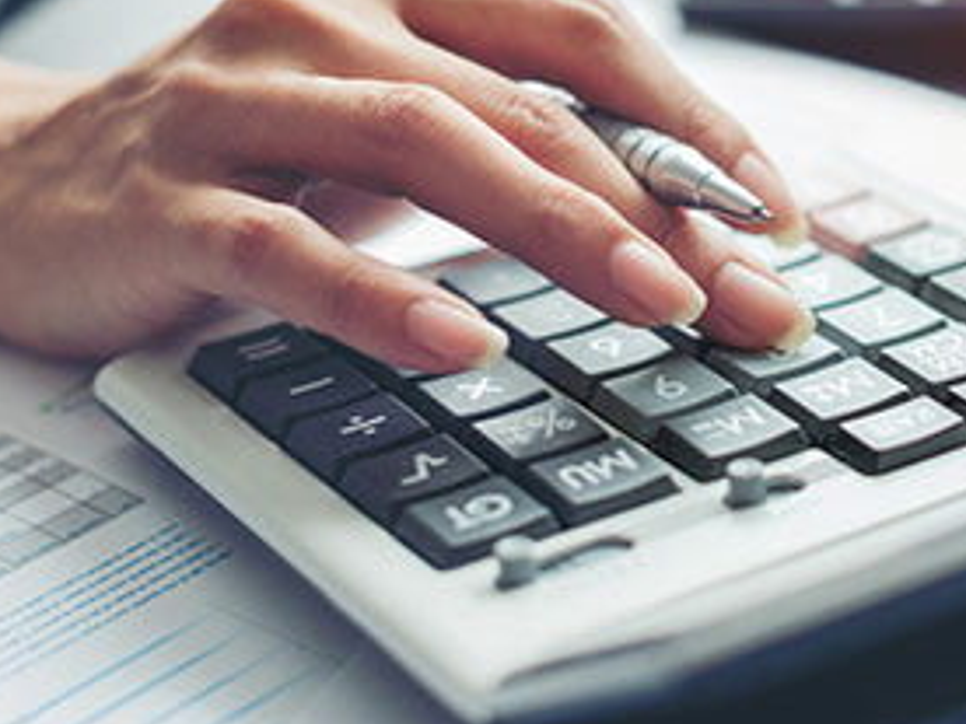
Operator: depth from camera for point 204,134
Report lengths in millimeters. Answer in JSON.
Robot: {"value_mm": 436}
Operator: Tell me if the silver pen is nearer to the camera than 300 mm. Answer in JSON.
Robot: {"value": false}
Operator: Which sits in front relative to the camera, point 166,288 or the black calculator key at 474,522? Answer in JSON.
Robot: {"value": "black calculator key at 474,522"}
Operator: depth from camera for the calculator keypad
Report lengths in millimeters. Answer in JSON.
Robot: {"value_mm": 402}
